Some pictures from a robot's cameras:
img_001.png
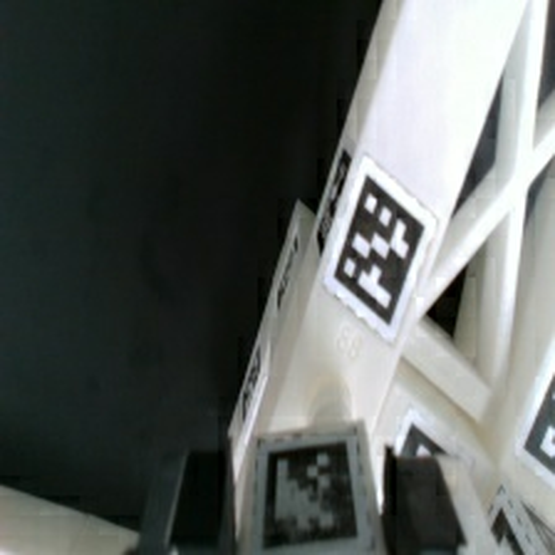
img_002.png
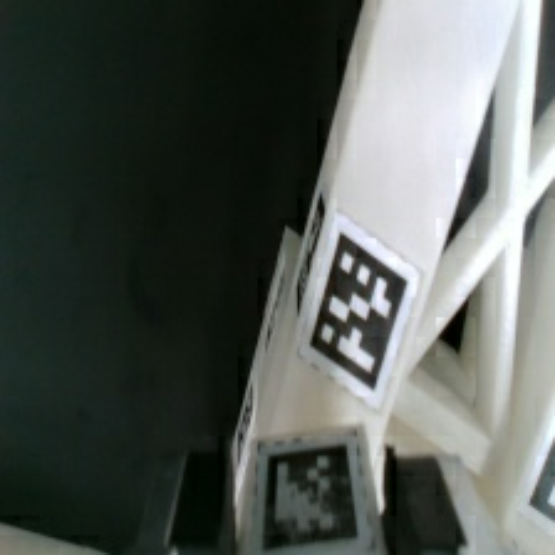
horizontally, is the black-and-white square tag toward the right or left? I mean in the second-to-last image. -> right
